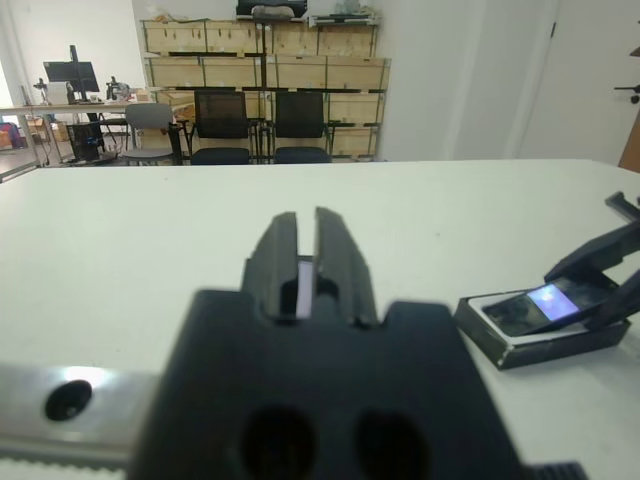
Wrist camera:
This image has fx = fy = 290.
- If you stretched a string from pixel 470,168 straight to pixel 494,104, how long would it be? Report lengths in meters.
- I get 2.34 meters.
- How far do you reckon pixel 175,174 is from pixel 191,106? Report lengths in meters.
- Somewhere around 2.33 meters.
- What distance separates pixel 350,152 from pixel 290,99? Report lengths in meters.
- Roughly 0.91 meters in a straight line.
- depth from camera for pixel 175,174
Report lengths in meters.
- It's 0.61 meters away.
